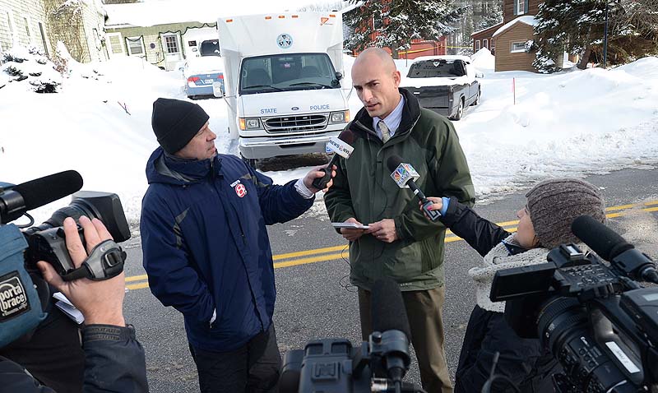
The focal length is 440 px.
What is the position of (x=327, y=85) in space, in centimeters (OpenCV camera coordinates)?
(-2, -223, 887)

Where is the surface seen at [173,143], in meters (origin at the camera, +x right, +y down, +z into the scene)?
(-0.77, -0.26, 2.17)

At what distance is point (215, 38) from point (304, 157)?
49.7 ft

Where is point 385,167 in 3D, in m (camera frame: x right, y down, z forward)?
(0.32, -0.17, 2.51)

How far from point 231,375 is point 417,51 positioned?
3868cm

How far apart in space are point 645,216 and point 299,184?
498 centimetres

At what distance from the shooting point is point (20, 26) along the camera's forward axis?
17.6 meters

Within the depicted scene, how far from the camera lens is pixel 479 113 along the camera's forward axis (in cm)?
1398

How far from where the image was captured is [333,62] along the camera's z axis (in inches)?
386

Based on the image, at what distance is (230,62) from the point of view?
9562mm

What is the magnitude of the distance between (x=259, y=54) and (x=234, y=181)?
7532mm

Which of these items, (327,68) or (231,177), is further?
(327,68)

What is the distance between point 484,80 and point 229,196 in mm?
23127

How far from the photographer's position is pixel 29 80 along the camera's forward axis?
12594mm

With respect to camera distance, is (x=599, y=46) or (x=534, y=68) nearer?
(x=599, y=46)

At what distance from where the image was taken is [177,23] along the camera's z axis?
34469 mm

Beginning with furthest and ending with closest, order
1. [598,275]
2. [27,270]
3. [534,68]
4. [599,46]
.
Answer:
[534,68]
[599,46]
[27,270]
[598,275]

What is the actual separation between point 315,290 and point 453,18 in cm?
3147

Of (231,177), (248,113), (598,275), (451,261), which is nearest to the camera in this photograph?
(598,275)

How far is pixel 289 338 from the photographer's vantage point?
353 cm

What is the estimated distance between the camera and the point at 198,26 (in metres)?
34.4

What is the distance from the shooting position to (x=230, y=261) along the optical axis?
226cm
